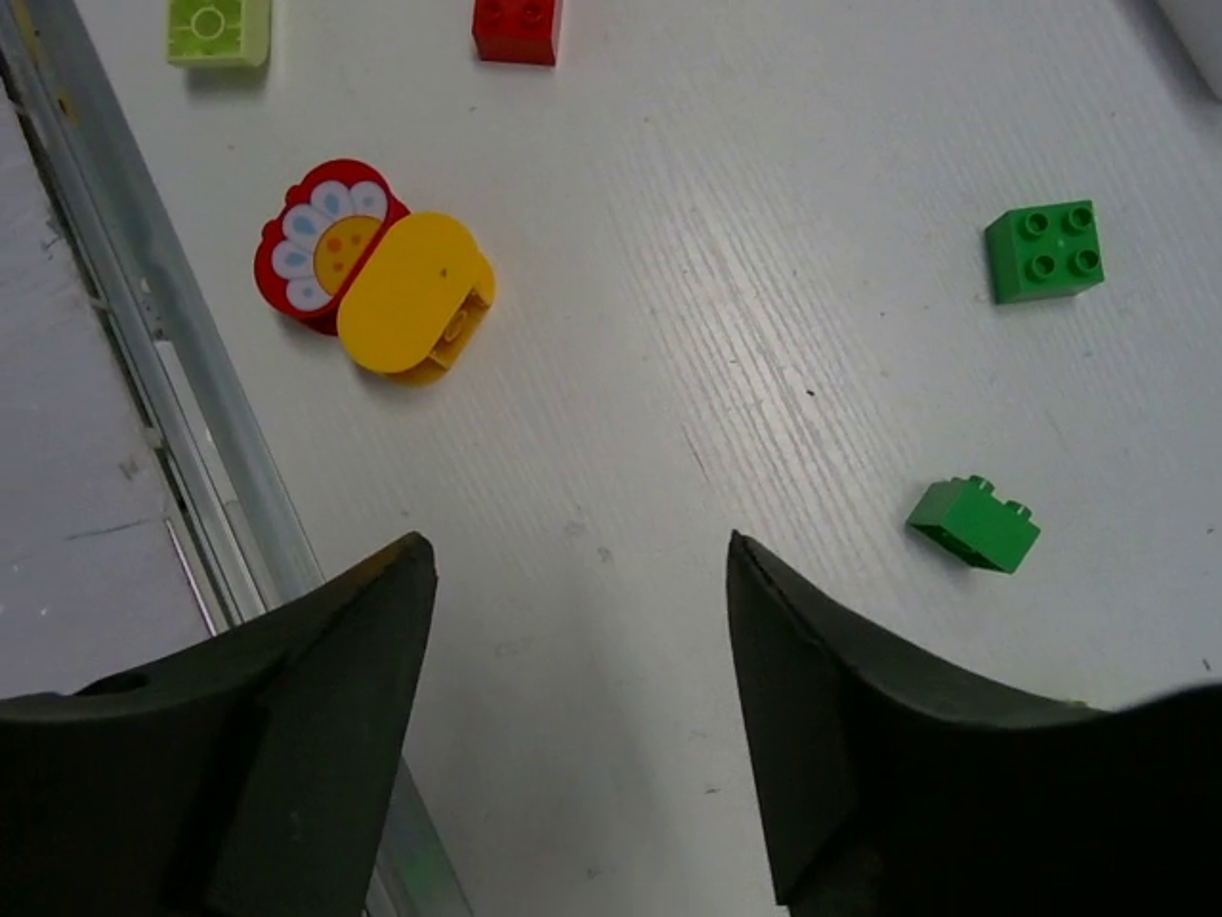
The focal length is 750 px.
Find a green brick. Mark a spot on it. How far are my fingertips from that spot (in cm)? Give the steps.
Where the fingertips would meet: pixel (580, 553), depth: about 14.9 cm
Green brick: pixel (1045, 256), depth: about 27.3 cm
Ahead = object depth - fingertip depth = 27.3 - 14.9 = 12.4 cm
Right of the fingertips: about 16.6 cm
Down from the fingertips: about -9.5 cm
Straight-line distance = sqrt(ahead^2 + right^2 + down^2) = sqrt(12.4^2 + 16.6^2 + (-9.5)^2) = 22.8 cm
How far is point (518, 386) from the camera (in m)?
0.300
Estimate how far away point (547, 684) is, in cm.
29.3
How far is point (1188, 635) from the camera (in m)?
0.285
